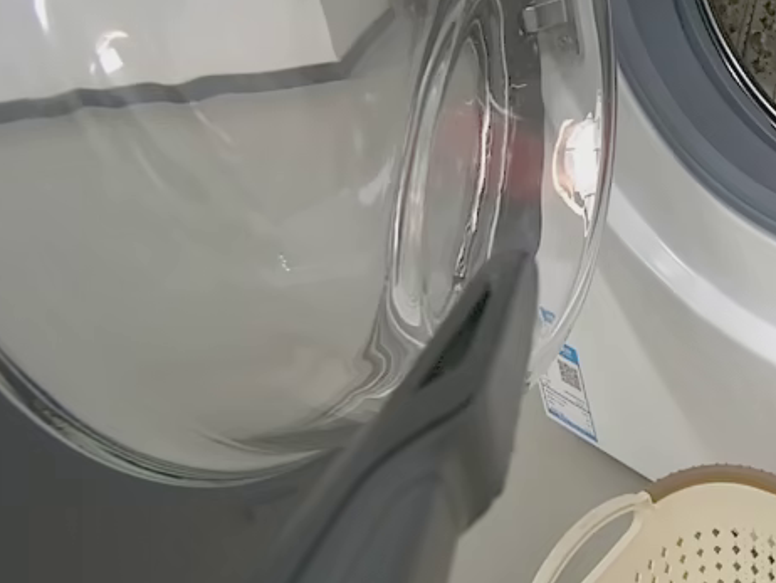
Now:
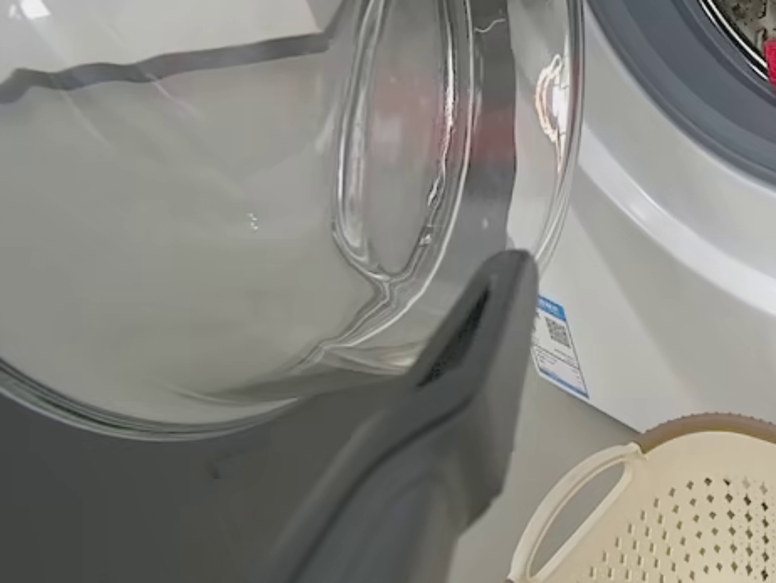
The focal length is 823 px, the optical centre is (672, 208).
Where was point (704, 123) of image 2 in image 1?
[726, 179]
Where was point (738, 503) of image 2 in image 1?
[744, 555]
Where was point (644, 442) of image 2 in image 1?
[654, 491]
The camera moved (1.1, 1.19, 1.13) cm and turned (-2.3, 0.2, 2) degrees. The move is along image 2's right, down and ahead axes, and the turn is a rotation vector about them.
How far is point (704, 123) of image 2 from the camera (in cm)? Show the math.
In image 1: (726, 179)
Lens distortion: small
With the camera's turn undone = (726, 179) rotated by (2.3, -0.2, -2) degrees = (722, 144)
Shift in y = 144 - 123 = 21 px
Pixels from centre = 144 - 208 = -64 px
Depth = (focal length * move down - pixels from centre * move ahead) / shift = (823 * 1.19 - (-64) * 1.13) / 21 = (979.37 - (-72.32)) / 21 = 1051.69 / 21 = 50.1 cm
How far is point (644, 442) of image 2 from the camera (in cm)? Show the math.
In image 1: (654, 491)
Lens distortion: small
With the camera's turn undone = (654, 491) rotated by (2.3, -0.2, -2) degrees = (661, 455)
Shift in x = 661 - 644 = 17 px
Pixels from centre = 661 - 672 = -11 px
Depth = (focal length * move right - pixels from centre * move ahead) / shift = (823 * 1.1 - (-11) * 1.13) / 17 = (905.3 - (-12.43)) / 17 = 917.73 / 17 = 54.0 cm
